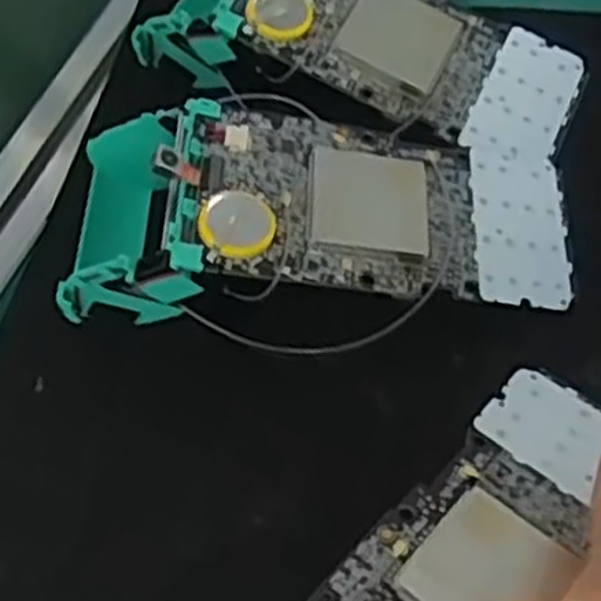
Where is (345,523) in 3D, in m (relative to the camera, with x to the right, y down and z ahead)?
(0.015, 0.071, 0.301)

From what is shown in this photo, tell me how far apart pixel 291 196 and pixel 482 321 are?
0.08 metres

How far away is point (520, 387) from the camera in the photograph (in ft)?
0.97

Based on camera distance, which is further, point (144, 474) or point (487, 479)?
point (144, 474)

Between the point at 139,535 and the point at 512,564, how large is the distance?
12.3 centimetres

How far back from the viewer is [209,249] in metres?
0.29

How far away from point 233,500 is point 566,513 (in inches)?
4.21

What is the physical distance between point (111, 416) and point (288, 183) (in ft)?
0.32

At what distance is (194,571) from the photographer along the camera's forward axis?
30.2 centimetres

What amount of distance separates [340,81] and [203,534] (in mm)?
167

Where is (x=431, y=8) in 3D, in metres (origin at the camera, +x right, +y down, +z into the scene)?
(0.052, -0.115, 0.359)

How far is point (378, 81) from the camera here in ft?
1.13

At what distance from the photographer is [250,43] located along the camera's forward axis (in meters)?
0.35

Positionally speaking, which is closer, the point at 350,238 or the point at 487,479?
the point at 487,479

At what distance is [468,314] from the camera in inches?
12.05

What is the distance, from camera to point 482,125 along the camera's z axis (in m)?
0.34

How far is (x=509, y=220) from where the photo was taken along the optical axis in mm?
323

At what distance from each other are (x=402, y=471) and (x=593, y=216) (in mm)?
118

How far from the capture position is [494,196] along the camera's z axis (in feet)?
1.07

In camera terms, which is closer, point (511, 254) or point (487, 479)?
point (487, 479)

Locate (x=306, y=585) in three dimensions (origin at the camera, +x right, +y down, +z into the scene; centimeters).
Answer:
(0.2, 9.0, 29.7)
